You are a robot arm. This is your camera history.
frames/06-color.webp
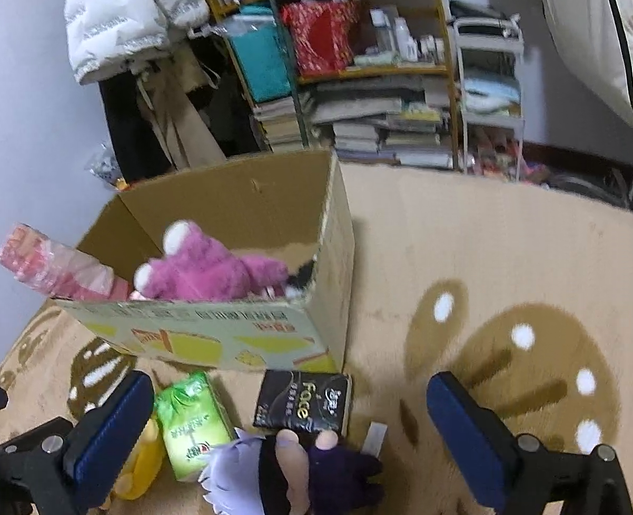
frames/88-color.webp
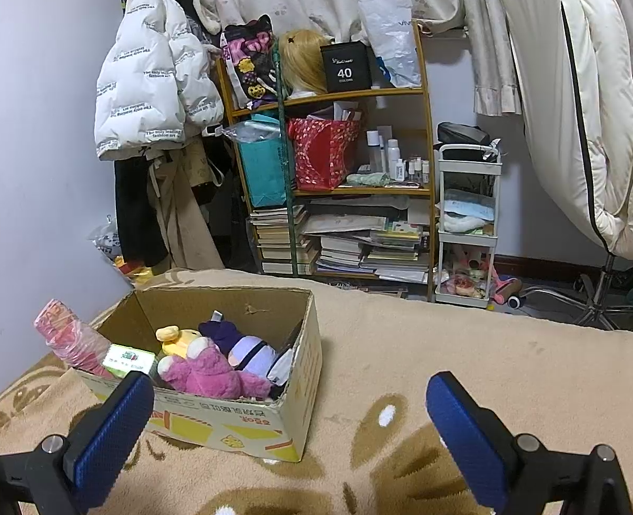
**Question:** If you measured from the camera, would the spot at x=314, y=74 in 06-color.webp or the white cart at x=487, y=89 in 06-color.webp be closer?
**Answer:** the white cart at x=487, y=89 in 06-color.webp

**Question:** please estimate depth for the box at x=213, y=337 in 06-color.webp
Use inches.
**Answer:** about 8 inches

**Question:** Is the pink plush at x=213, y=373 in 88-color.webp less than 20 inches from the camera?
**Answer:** yes

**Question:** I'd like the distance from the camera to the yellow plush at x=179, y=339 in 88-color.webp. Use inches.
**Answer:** about 13 inches

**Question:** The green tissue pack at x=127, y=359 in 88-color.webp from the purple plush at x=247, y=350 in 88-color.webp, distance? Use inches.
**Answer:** about 5 inches

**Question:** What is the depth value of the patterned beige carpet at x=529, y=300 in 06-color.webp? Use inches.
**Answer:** about 9 inches

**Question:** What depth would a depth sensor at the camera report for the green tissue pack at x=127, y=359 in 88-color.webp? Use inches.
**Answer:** about 10 inches

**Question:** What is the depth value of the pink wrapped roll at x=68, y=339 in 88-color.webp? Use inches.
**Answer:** about 10 inches

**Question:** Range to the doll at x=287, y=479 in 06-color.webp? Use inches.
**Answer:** about 6 inches

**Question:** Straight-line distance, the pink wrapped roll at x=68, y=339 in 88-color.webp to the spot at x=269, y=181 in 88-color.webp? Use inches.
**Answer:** about 37 inches

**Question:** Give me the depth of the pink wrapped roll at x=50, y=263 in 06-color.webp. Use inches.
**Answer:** about 8 inches

